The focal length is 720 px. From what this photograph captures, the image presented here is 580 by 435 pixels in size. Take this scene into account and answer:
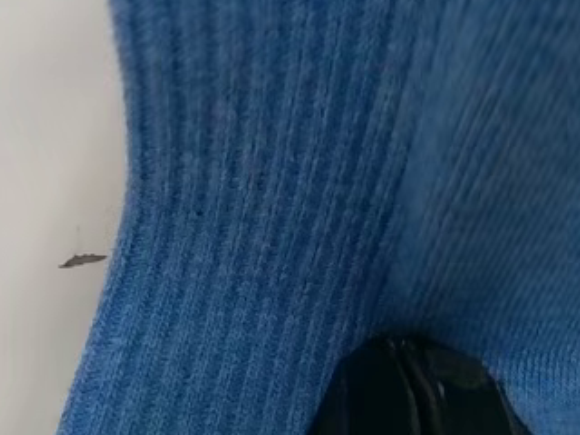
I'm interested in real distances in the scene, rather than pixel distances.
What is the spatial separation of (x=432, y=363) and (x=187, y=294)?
0.101 ft

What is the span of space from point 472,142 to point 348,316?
0.091 ft

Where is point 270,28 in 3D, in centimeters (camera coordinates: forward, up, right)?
(7.4, 1.9, -0.2)

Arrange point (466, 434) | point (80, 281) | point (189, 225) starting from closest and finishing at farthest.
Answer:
1. point (466, 434)
2. point (189, 225)
3. point (80, 281)

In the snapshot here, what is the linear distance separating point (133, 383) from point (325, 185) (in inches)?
1.31

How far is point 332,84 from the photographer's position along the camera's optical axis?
7.7 cm

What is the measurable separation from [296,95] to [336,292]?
0.085 ft

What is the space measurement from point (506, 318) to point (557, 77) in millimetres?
33

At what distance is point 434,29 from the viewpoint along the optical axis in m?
0.071

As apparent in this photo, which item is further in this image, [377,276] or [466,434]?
[377,276]

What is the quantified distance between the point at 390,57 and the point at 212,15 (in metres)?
0.018

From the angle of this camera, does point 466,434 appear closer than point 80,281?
Yes

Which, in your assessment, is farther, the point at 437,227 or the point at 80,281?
the point at 80,281

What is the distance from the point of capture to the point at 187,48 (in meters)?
0.076

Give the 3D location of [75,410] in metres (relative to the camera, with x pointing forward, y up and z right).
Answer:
(0.087, -0.024, -0.026)

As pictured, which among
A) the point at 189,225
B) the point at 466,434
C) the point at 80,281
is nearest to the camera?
the point at 466,434

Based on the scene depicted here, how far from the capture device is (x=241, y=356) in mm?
87

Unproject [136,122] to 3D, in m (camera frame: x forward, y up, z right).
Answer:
(0.087, 0.011, -0.018)

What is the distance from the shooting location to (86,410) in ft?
0.283

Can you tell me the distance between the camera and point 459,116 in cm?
7.4

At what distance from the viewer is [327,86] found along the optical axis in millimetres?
77

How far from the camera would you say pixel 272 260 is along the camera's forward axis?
0.089 meters

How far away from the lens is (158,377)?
86mm
